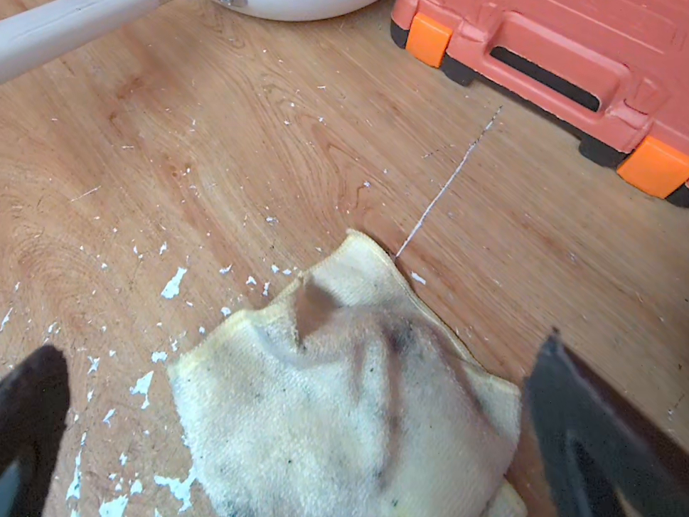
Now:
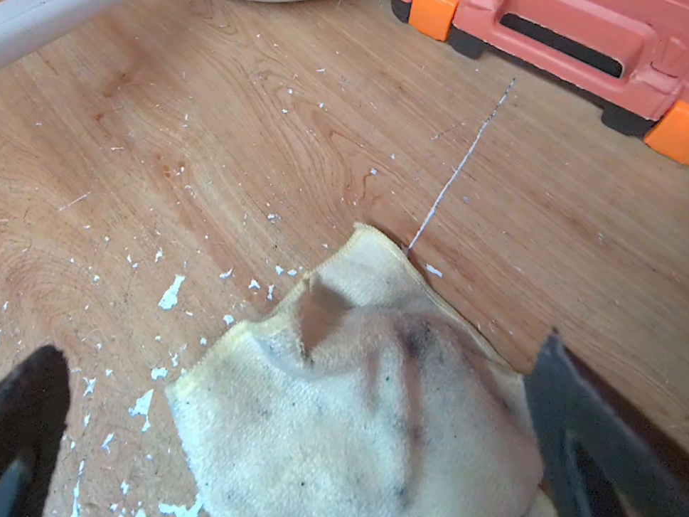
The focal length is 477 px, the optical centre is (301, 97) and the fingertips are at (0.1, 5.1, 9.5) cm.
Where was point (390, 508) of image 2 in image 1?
[368, 488]
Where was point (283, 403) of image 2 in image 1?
[274, 388]
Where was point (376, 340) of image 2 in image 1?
[363, 334]
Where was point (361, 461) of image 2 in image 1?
[344, 444]
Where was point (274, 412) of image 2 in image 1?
[266, 395]
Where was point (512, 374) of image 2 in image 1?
[484, 374]
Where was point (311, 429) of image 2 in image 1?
[300, 414]
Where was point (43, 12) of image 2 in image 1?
[79, 17]
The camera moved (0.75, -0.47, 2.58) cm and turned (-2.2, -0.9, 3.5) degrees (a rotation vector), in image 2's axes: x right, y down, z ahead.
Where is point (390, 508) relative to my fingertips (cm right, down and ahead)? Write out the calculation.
In image 1: (368, 488)
Lens distortion: small
With the camera's turn undone = (368, 488) rotated by (2.2, 0.9, -3.5) degrees = (396, 454)
Disparity in y = 454 - 508 = -54 px
Pixels from centre = 454 - 97 = 357 px
Depth = (focal length * move down - pixels from centre * move ahead) / disparity = (477 * (-0.47) - 357 * 2.58) / (-54) = (-224.19 - 921.06) / (-54) = -1145.25 / (-54) = 21.2 cm
Right of the camera ~ 3.9 cm
Down from the camera ~ 17.1 cm
Offset = (right, down, depth) - fingertips = (3.9, 17.1, 21.2) - (0.1, 5.1, 9.5) = (3.8, 12.0, 11.7) cm
If I closed now, would that point be between the fingertips? no
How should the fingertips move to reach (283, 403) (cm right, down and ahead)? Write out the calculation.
In image 1: (274, 388)
Lens distortion: small
With the camera's turn undone = (274, 388) rotated by (2.2, 0.9, -3.5) degrees = (299, 364)
Disparity in y = 364 - 403 = -39 px
Pixels from centre = 364 - 97 = 267 px
Depth = (focal length * move down - pixels from centre * move ahead) / disparity = (477 * (-0.47) - 267 * 2.58) / (-39) = (-224.19 - 688.86) / (-39) = -913.05 / (-39) = 23.4 cm
Right of the camera ~ -0.9 cm
Down from the camera ~ 14.0 cm
Offset = (right, down, depth) - fingertips = (-0.9, 14.0, 23.4) - (0.1, 5.1, 9.5) = (-1.0, 8.9, 13.9) cm
If I closed now, would that point be between the fingertips? no
